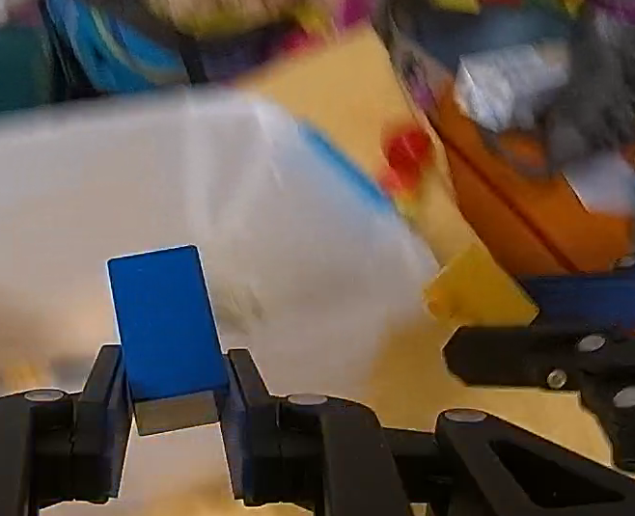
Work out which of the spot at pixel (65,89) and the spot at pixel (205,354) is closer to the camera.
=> The spot at pixel (205,354).
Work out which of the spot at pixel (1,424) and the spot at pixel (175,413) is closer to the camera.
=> The spot at pixel (1,424).
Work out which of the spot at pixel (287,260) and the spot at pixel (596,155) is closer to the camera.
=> The spot at pixel (287,260).
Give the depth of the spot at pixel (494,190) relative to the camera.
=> About 563mm.
